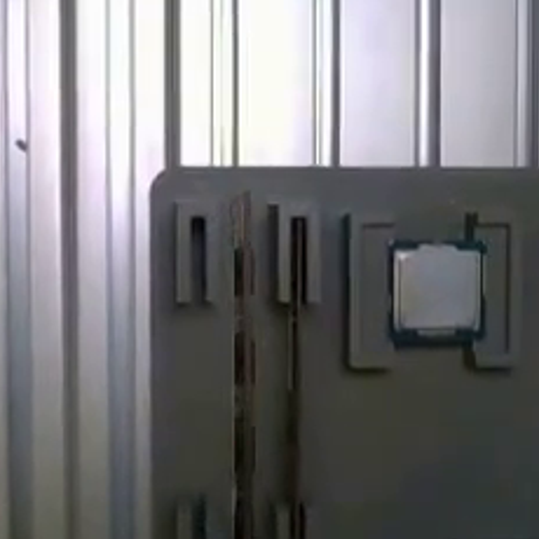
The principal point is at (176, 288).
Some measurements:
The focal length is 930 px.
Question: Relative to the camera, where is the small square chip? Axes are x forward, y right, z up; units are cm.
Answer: (33.8, 9.4, 0.1)

